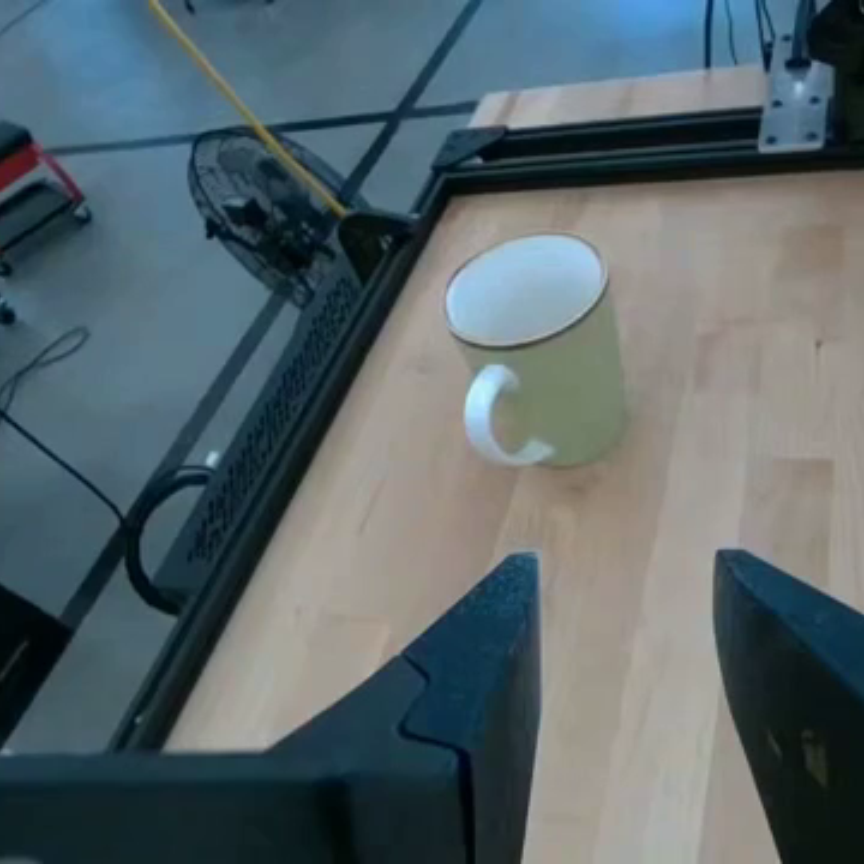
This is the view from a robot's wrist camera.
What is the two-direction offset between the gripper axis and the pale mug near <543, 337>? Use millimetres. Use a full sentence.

To center the pale mug near <543, 337> on the tool axis, the gripper moves 14 millimetres to the left and 31 millimetres down.

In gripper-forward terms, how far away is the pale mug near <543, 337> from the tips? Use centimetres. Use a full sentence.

Along the gripper's pointing direction, the pale mug near <543, 337> lies ahead of the fingertips by 29.5 centimetres.

